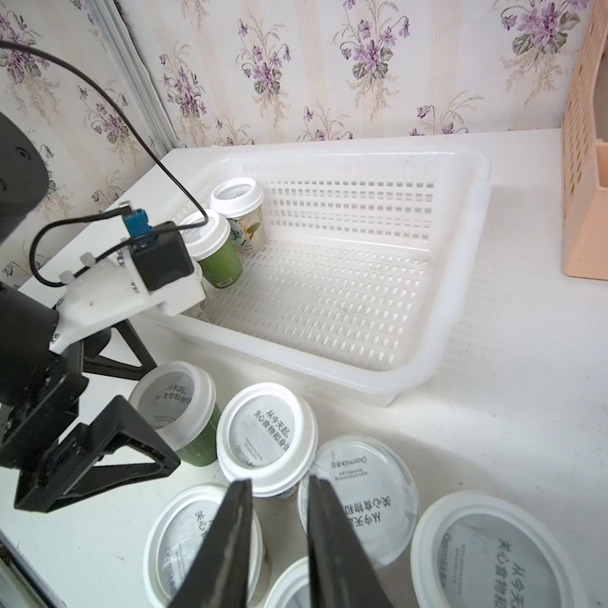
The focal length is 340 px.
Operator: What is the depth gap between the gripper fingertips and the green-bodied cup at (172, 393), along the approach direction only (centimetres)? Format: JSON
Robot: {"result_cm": 16.3}
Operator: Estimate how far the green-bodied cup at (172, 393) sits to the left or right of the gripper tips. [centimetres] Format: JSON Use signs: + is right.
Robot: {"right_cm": -8.6}
